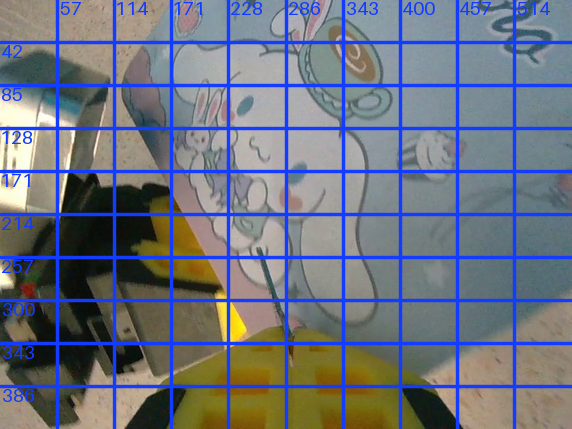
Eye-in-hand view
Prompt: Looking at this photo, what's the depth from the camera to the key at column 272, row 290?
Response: Roughly 11.2 centimeters.

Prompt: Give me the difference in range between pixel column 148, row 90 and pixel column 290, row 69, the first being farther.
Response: Roughly 4.0 centimeters.

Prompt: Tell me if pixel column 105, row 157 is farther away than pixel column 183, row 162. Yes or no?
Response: Yes.

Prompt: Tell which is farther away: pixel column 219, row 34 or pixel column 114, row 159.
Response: Pixel column 114, row 159.

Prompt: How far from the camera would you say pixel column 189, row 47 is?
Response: Roughly 14.3 centimeters.

